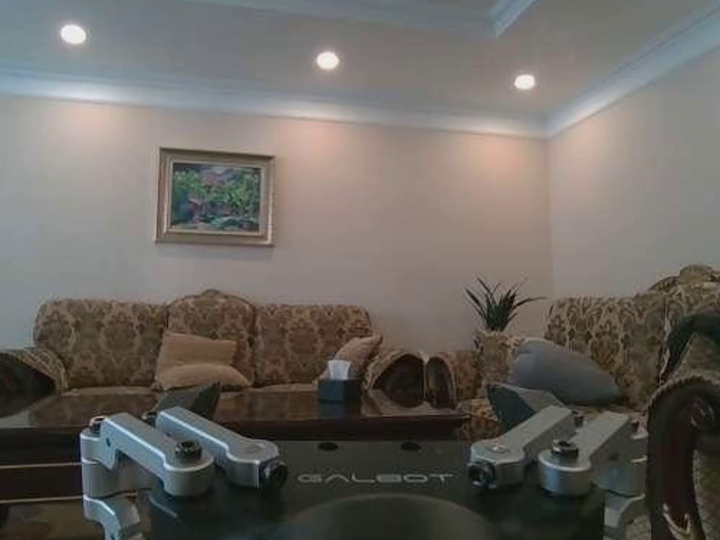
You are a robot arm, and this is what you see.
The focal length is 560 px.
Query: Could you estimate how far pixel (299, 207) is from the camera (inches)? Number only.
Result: 157.0
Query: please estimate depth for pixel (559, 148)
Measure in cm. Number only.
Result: 448.6
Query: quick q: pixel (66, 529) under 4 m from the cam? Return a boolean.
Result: True
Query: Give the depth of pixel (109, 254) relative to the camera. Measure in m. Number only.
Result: 3.601
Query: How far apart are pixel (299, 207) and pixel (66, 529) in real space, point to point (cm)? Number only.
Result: 246.7
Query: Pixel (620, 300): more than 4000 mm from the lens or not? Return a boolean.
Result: False
